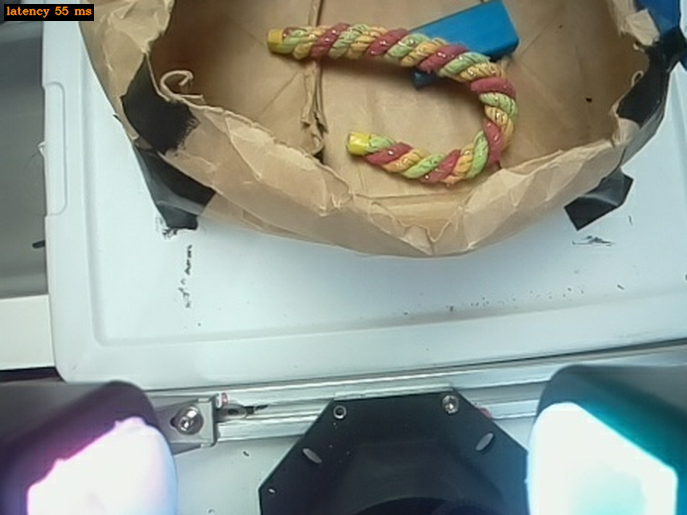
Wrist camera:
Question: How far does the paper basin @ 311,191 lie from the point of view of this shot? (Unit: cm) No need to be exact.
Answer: About 16 centimeters

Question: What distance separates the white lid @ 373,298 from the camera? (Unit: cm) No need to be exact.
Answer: About 28 centimeters

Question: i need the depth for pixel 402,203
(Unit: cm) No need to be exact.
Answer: About 28 centimeters

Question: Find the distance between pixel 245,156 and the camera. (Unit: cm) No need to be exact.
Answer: About 16 centimeters

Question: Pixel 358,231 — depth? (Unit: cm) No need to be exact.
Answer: About 16 centimeters

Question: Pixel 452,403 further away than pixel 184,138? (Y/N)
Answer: Y

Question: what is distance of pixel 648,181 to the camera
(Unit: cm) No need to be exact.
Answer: About 28 centimeters

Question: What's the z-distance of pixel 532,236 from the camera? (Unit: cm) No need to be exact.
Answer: About 28 centimeters

